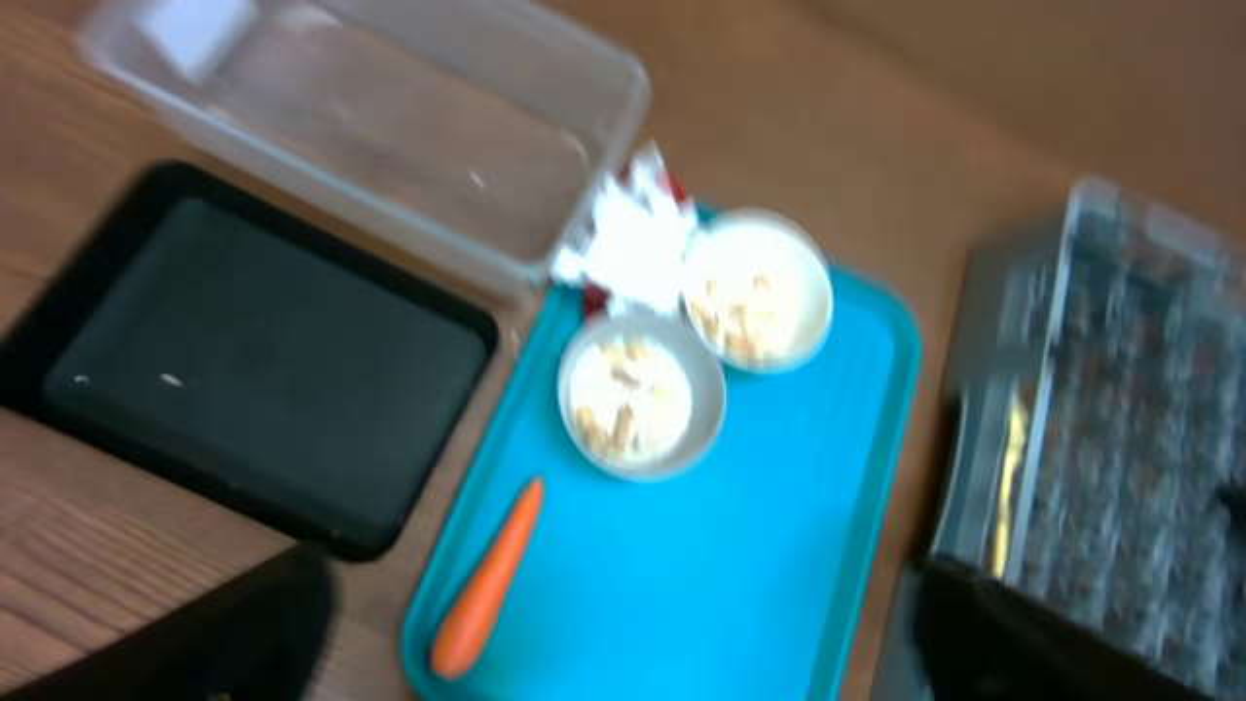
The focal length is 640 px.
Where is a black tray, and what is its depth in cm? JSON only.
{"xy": [226, 349], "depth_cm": 44.1}
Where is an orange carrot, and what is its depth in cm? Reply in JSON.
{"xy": [470, 622], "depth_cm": 40.7}
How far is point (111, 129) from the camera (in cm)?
46.3
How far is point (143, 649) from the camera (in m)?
0.061
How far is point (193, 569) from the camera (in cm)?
40.7
